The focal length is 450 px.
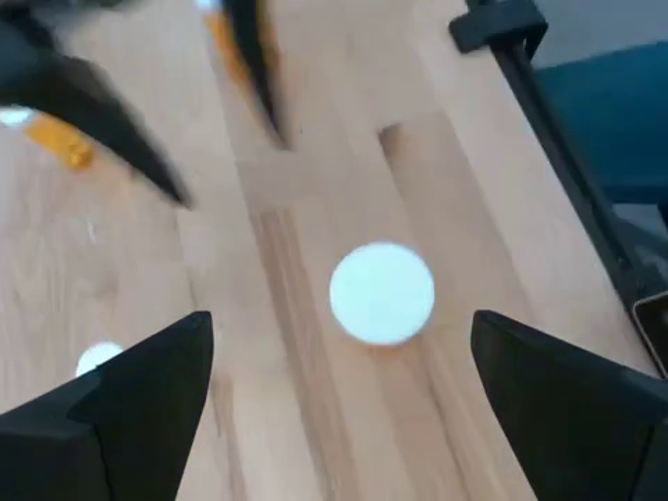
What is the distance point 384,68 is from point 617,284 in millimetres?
193

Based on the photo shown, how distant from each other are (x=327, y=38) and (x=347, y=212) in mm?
135

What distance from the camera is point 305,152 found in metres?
0.29

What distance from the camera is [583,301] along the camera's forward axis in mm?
250

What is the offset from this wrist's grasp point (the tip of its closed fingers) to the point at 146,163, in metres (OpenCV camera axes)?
(-0.077, -0.055, 0.064)

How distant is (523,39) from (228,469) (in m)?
0.32

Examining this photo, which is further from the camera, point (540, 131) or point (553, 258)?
point (540, 131)

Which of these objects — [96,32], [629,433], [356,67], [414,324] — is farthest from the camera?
[96,32]

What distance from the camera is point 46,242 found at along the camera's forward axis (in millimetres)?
291

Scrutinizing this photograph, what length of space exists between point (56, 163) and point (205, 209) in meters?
0.12

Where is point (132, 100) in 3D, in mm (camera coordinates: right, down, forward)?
(-147, -109, 320)

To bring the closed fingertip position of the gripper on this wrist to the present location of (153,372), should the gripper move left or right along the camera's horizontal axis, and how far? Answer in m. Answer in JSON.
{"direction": "left", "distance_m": 0.033}

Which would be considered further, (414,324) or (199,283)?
(199,283)

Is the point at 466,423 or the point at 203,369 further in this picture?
the point at 466,423

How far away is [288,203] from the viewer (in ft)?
0.93

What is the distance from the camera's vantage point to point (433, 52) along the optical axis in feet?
1.01

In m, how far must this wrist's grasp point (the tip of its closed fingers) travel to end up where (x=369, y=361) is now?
0.15

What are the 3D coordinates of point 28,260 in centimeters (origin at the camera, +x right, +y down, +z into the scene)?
(-20.5, 0.7, 28.8)

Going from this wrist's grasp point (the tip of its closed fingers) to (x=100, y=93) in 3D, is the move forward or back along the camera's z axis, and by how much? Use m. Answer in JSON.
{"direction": "forward", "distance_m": 0.058}

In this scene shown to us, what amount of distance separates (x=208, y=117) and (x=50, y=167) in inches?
4.72

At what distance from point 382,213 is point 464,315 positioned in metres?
0.08

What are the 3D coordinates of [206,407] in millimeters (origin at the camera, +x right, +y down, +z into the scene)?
(-72, 88, 249)

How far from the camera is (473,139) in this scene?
286mm

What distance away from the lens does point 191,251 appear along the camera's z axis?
28.0 centimetres

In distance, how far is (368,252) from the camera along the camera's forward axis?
202 mm

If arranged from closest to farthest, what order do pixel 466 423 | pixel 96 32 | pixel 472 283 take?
1. pixel 466 423
2. pixel 472 283
3. pixel 96 32

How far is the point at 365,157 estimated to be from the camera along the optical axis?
289 mm
